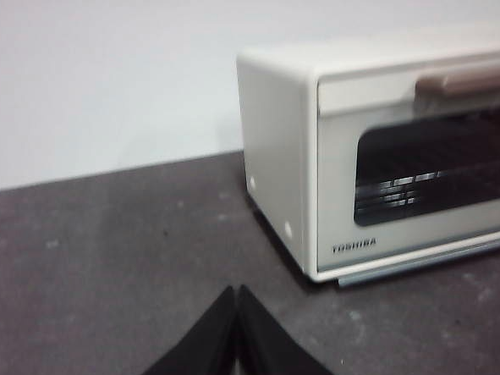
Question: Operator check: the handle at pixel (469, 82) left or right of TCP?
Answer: For the handle at pixel (469, 82), it's right.

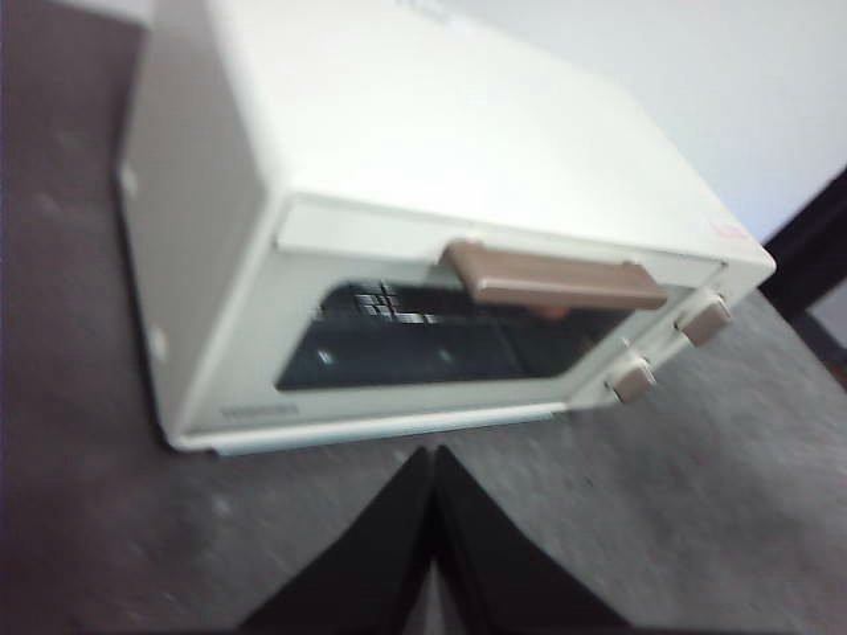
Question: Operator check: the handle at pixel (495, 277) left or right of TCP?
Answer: For the handle at pixel (495, 277), it's right.

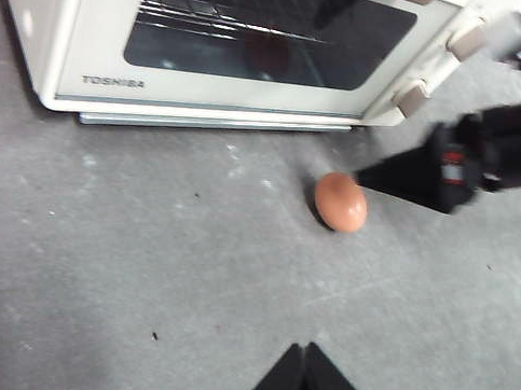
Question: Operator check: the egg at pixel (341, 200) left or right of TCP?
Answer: For the egg at pixel (341, 200), it's right.

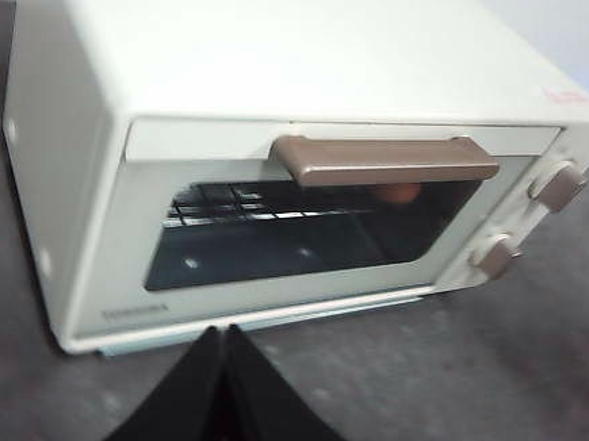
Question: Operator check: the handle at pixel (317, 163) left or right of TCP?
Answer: For the handle at pixel (317, 163), it's right.

